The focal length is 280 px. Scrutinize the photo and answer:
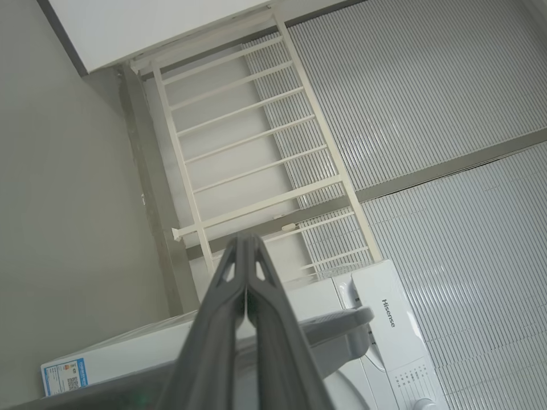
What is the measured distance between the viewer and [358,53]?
1.46 metres

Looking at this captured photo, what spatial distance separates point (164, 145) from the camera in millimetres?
1502

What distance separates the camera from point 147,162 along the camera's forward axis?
1.38 metres

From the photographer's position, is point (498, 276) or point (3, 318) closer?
point (3, 318)

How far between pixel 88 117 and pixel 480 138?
1.76 metres

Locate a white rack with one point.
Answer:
(250, 142)

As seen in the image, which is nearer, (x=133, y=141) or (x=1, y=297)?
(x=1, y=297)

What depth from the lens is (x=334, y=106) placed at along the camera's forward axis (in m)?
1.42

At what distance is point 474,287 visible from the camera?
1.26 metres

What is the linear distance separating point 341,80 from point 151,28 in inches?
36.62

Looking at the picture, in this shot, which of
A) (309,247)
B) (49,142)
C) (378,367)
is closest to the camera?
(378,367)

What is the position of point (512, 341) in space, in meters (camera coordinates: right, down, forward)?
(0.987, 0.567, 1.233)

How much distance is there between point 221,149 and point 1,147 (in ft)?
3.11

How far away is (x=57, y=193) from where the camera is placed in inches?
31.60

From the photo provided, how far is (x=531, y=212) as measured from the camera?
1.31m

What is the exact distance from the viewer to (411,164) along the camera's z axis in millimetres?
1352

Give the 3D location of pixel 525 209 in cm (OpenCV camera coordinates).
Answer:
(109.9, 2.0, 130.8)

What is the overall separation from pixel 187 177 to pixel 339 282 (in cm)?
113.0
